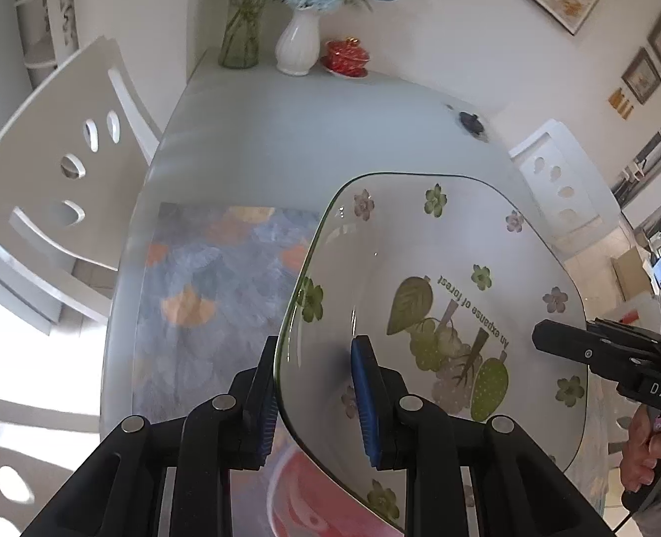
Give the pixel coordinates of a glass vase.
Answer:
(240, 38)

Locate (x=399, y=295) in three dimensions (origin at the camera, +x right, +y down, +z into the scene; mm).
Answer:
(34, 13, 149)

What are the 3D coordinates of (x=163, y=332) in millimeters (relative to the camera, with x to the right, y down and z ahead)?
(-158, 62, 256)

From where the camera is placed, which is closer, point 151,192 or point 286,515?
point 286,515

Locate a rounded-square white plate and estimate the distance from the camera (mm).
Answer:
[439,312], 155 mm

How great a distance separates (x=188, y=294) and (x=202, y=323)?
3.5 centimetres

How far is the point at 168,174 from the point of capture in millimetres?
344

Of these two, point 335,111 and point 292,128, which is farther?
point 335,111

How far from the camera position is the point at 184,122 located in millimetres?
397

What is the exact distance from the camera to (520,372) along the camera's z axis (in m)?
0.152

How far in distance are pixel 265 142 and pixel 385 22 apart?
45.6 centimetres

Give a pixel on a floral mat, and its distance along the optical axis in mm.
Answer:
(216, 282), 296 mm

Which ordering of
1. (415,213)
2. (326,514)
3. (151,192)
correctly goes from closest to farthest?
(415,213), (326,514), (151,192)

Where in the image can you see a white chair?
(55, 182)

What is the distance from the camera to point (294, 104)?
1.588 feet

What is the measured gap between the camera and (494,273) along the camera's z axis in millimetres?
171

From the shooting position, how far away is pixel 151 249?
29.1 centimetres

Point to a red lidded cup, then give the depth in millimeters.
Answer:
[345,53], 520 millimeters

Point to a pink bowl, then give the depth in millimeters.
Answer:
(320,516), 206 millimeters

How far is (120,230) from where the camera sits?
35.1 centimetres

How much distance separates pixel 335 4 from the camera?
15.93 inches

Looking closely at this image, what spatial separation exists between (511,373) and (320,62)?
0.679 meters

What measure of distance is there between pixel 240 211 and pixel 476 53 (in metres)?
0.735
